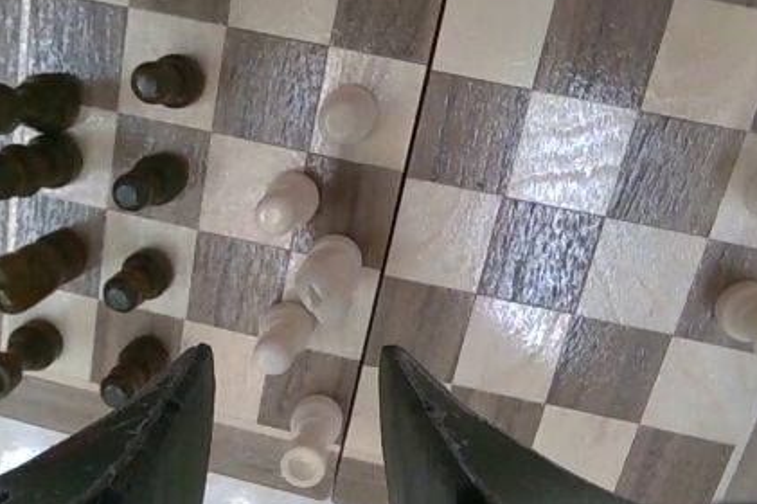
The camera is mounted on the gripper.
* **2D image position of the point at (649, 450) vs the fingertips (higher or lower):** lower
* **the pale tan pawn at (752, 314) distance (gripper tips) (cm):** 13
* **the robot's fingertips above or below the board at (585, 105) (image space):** below
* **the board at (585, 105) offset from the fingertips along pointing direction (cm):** 8
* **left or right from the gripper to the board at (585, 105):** right
